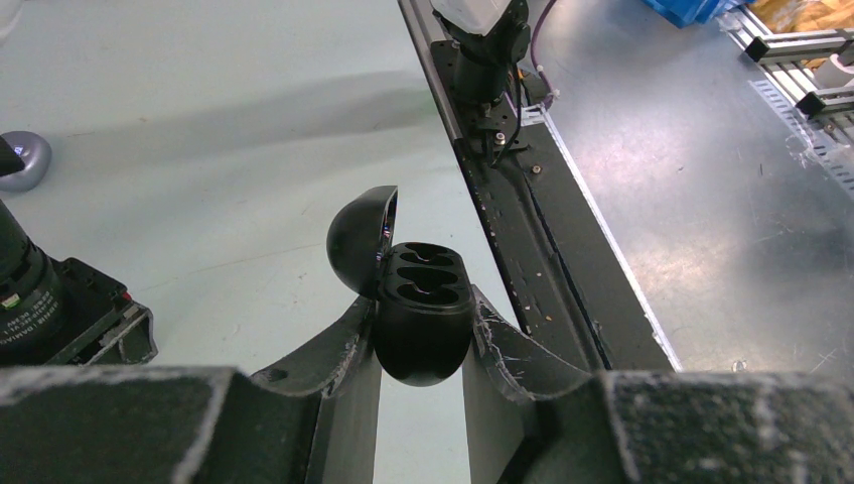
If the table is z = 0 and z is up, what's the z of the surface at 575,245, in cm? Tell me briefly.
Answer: Its height is 0.0 centimetres.
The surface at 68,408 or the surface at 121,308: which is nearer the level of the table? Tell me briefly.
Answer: It's the surface at 121,308.
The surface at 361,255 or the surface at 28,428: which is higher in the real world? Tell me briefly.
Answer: It's the surface at 28,428.
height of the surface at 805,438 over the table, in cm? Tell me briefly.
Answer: It's 33.8 centimetres up.
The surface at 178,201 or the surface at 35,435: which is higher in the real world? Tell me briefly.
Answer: The surface at 35,435 is higher.
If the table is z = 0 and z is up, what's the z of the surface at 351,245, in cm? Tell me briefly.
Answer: It's 26.7 centimetres up.
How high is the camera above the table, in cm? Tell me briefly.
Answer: The camera is at 37.0 centimetres.
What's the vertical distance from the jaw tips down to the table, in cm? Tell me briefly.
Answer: The drop is 23.2 centimetres.
